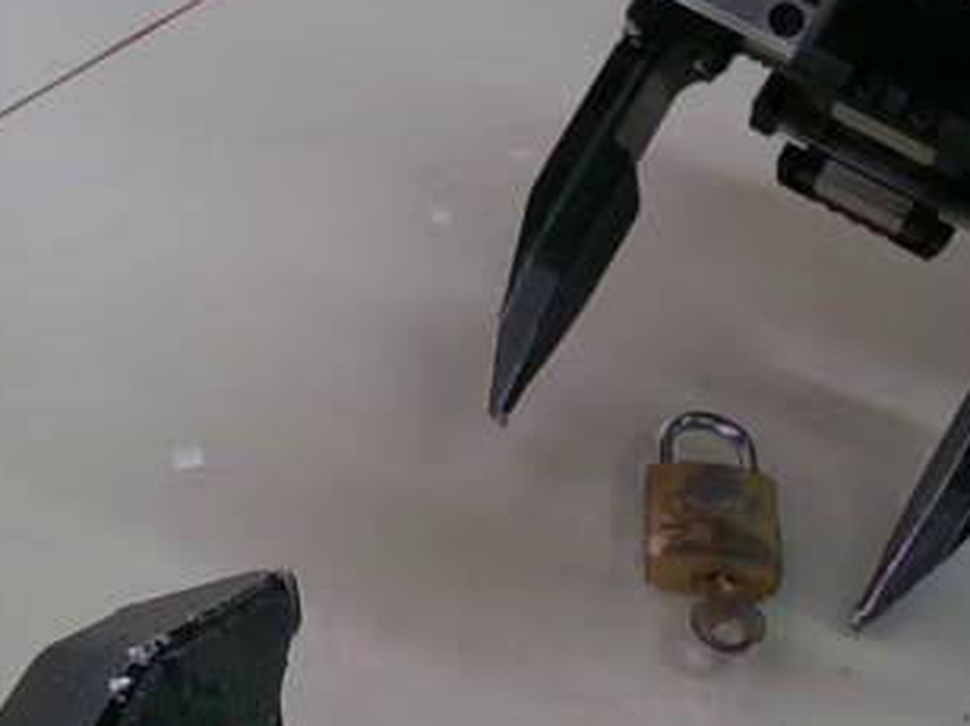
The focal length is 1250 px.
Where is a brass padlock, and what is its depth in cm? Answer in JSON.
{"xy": [712, 512], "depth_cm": 21.6}
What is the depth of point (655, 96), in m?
0.215
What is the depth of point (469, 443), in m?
0.231
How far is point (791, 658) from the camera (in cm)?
21.0
